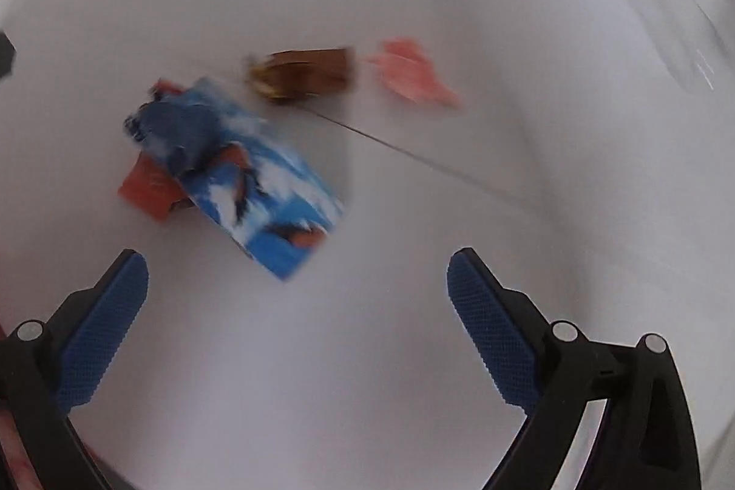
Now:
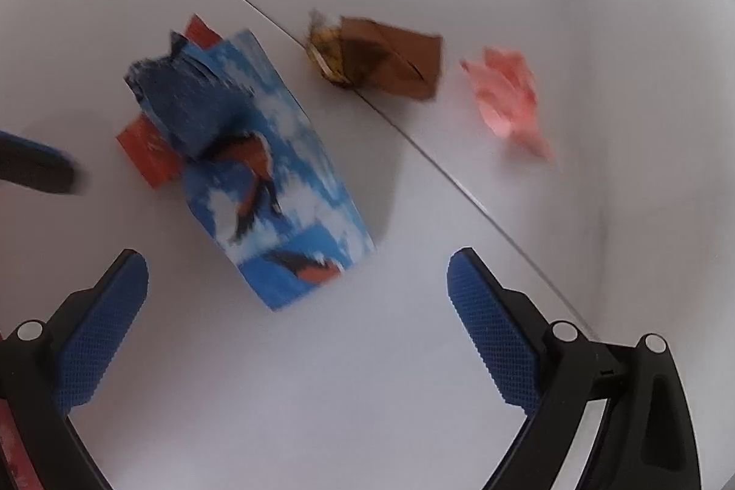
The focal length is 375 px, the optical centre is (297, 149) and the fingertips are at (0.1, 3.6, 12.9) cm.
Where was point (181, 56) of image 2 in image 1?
[163, 100]
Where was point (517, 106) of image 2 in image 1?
[420, 75]
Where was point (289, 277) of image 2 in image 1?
[287, 246]
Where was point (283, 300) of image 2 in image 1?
[286, 268]
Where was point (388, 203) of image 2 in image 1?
[347, 174]
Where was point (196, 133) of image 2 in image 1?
[192, 143]
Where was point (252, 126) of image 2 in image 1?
[227, 139]
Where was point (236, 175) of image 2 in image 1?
[226, 171]
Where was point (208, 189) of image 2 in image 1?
[208, 187]
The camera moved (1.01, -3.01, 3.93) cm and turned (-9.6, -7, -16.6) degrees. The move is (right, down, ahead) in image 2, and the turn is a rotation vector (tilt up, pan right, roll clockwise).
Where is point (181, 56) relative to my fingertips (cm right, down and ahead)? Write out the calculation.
Same point in image 1: (163, 100)
Lens distortion: small
Corrected for the turn = (163, 100) rotated by (9.6, 7, 16.6) degrees = (236, 7)
Parallax in x = 236 − 181 = 55 px
Pixels from centre = 236 − 297 = -61 px
Depth = (focal length × move right − pixels from centre × move ahead) / parallax = (375 × 1.01 − (-61) × 3.93) / 55 = (378.75 − (-239.73)) / 55 = 618.48 / 55 = 11.2 cm
Right of the camera ≈ -3.7 cm
Down from the camera ≈ -3.0 cm
Offset = (right, down, depth) − fingertips = (-3.7, -3.0, 11.2) − (0.1, 3.6, 12.9) = (-3.8, -6.6, -1.7) cm
Between the fingers? no
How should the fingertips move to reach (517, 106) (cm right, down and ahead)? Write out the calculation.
Same point in image 1: (420, 75)
Lens distortion: large, but it has little effect on this depth
Corrected for the turn = (420, 75) rotated by (9.6, 7, 16.6) degrees = (507, 52)
Parallax in y = 52 − 106 = -54 px
Pixels from centre = 52 − 149 = -97 px
Depth = (focal length × move down − pixels from centre × move ahead) / parallax = (375 × (-3.01) − (-97) × 3.93) / (-54) = (-1128.75 − (-381.21)) / (-54) = -747.54 / (-54) = 13.8 cm
Right of the camera ≈ 9.3 cm
Down from the camera ≈ -1.8 cm
Offset = (right, down, depth) − fingertips = (9.3, -1.8, 13.8) − (0.1, 3.6, 12.9) = (9.2, -5.4, 0.9) cm
Between the fingers? no
